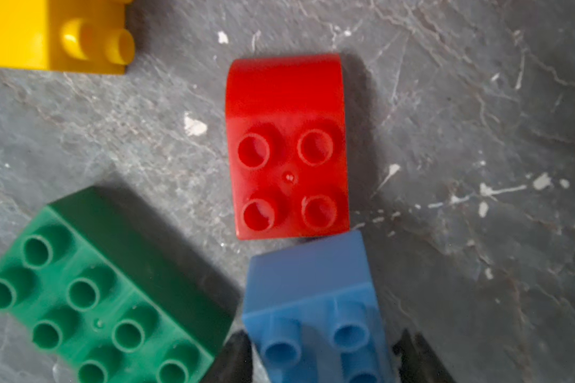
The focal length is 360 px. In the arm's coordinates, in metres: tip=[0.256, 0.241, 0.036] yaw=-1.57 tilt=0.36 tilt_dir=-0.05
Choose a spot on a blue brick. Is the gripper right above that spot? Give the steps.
Blue brick: at (319, 339)
Spot straight below the gripper: (333, 348)
Error right in the picture ≈ -0.004 m
Error up in the picture ≈ 0.009 m
Picture right, in the arm's axes = (cos(yaw), sin(yaw)) = (cos(-1.57), sin(-1.57)) = (0.001, -1.000)
Picture up, in the arm's axes = (-sin(yaw), cos(yaw)) = (1.000, 0.001)
Move = error right × picture right + error up × picture up = -0.004 × (0.001, -1.000) + 0.009 × (1.000, 0.001) = (0.009, 0.004) m
Goal = tip + move = (0.256, 0.241) + (0.009, 0.004) = (0.265, 0.245) m
Distance to move = √(0.009² + 0.004²) = 0.010 m
Lined up (within 0.02 m)? 0.010 < 0.02, so yes
